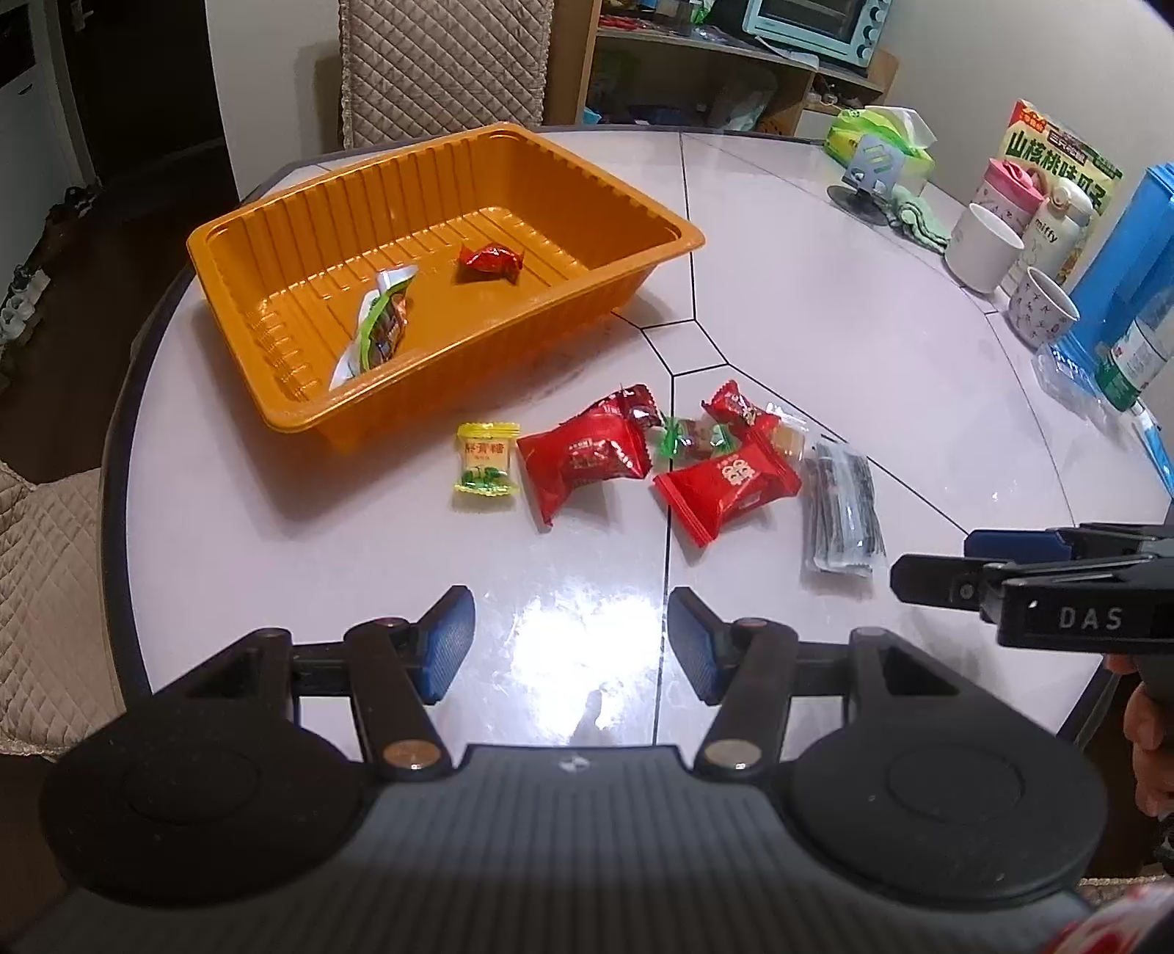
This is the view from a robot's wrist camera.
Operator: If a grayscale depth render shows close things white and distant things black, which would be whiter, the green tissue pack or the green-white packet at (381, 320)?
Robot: the green-white packet
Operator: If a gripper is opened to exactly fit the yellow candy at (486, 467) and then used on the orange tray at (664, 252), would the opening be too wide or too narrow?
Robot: too narrow
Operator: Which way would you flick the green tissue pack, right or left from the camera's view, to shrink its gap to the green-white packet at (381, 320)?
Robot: left
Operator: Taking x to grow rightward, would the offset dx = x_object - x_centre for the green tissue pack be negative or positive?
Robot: positive
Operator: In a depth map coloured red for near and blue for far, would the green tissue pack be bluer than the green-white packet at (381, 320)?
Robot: yes
